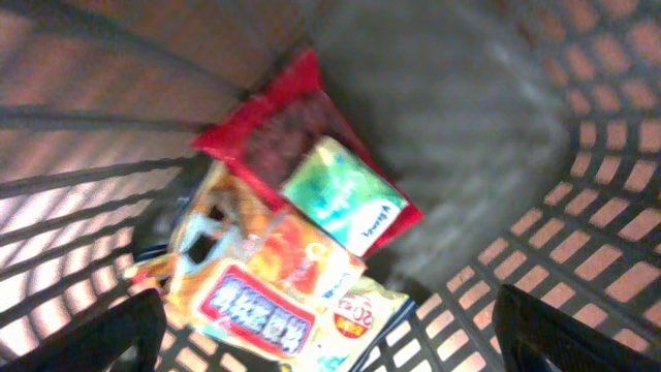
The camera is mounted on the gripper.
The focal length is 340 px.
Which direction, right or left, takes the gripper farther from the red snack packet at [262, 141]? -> right
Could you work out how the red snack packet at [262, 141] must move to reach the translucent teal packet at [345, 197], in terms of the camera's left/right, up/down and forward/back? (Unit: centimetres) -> 5.9 to the right, then 4.0 down, then 1.3 back
